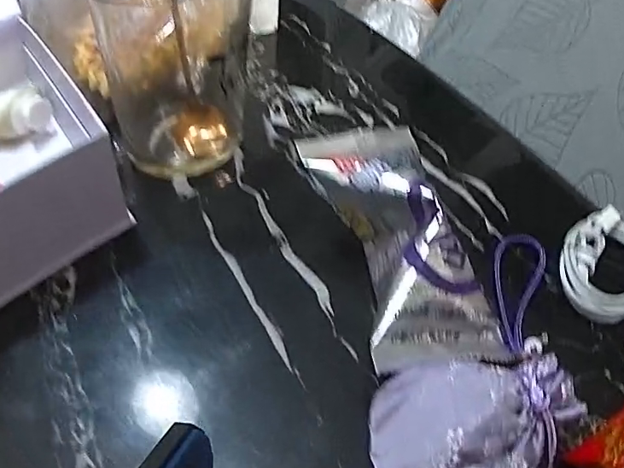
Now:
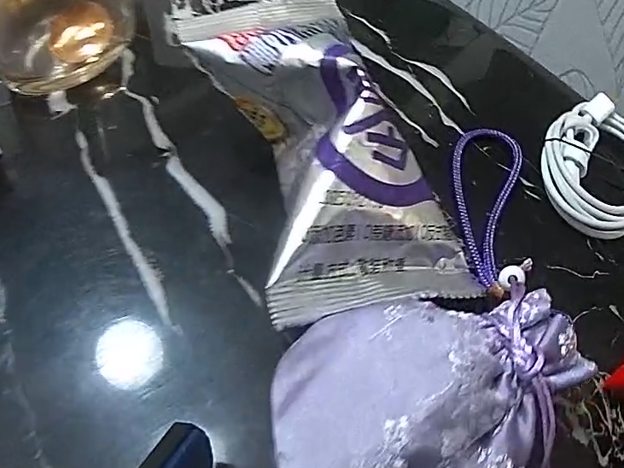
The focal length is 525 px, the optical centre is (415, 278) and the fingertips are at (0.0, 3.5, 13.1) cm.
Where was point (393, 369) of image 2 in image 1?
[453, 400]
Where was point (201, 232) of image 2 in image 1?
[310, 304]
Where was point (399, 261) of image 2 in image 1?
[456, 333]
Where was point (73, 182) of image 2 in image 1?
[206, 256]
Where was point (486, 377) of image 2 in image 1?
[513, 408]
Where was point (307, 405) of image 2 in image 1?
[396, 421]
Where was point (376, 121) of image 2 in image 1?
[446, 236]
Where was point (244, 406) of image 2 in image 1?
[344, 425]
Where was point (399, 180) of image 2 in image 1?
[459, 278]
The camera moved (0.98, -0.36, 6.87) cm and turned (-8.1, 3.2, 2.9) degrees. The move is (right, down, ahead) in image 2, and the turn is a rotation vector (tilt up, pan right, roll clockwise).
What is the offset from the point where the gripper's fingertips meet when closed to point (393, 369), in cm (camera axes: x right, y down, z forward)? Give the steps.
Same point in image 1: (453, 400)
Lens distortion: small
With the camera's turn undone = (453, 400) rotated by (8.1, -3.2, -2.9) degrees = (427, 322)
Disparity in y = 322 - 369 = -47 px
Pixels from centre = 322 - 278 = 44 px
Depth = (focal length · move down - pixels from centre · move ahead) / disparity = (525 · (-0.36) - 44 · 6.87) / (-47) = (-189 - 302.28) / (-47) = -491.28 / (-47) = 10.5 cm
Right of the camera = (x - centre x) · depth / focal length = (393 - 415) · 10.5 / 525 = -0.4 cm
Down from the camera = (y - centre y) · depth / focal length = (369 - 278) · 10.5 / 525 = 1.8 cm
From the fingertips = (right, down, depth) - fingertips = (-0.4, 1.8, 10.5) - (0.0, 3.5, 13.1) = (-0.4, -1.7, -2.6) cm
Is that point where the fingertips would close? no
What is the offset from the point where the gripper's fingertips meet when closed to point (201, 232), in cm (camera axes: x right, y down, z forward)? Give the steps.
Same point in image 1: (310, 304)
Lens distortion: too large to triangulate
Depth ≈ 16.0 cm
Right of the camera ≈ -7.0 cm
Down from the camera ≈ -1.5 cm
From the fingertips = (right, down, depth) - fingertips = (-7.0, -1.5, 16.0) - (0.0, 3.5, 13.1) = (-7.0, -5.0, 2.9) cm
Is that point where the fingertips would close? no
